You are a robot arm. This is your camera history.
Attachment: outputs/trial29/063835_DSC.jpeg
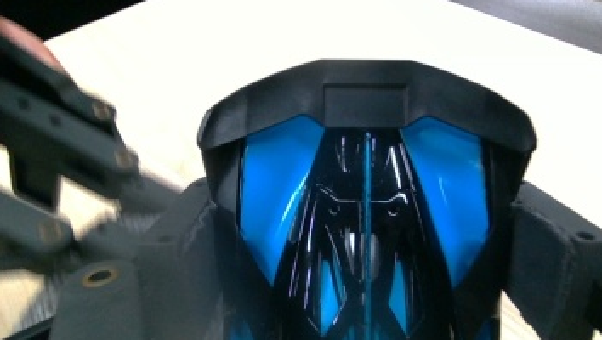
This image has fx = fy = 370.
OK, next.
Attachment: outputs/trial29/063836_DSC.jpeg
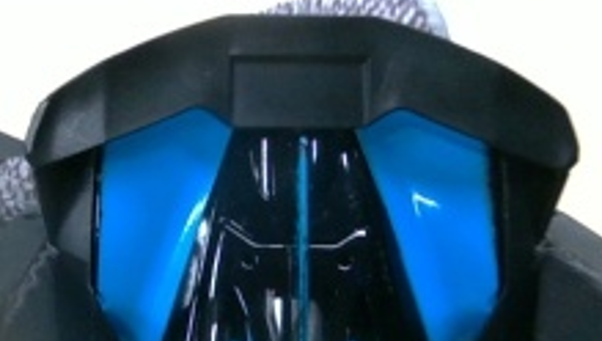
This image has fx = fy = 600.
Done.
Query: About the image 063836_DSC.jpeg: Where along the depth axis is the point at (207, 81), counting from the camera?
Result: Approx. 7.1 cm
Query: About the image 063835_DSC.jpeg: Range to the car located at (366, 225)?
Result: Approx. 7.7 cm
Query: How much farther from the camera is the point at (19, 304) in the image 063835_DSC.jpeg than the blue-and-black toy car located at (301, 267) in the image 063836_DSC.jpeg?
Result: 15.7 cm
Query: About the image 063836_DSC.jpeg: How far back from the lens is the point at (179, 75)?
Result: Approx. 7.1 cm
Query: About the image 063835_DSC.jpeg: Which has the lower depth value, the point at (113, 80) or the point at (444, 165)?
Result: The point at (444, 165)
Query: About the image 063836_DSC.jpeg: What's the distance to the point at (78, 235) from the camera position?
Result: Approx. 7.3 cm
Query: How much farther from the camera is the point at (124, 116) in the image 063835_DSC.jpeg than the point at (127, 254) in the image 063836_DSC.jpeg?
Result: 26.4 cm
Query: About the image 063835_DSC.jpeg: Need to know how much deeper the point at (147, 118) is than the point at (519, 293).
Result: Approx. 25.7 cm
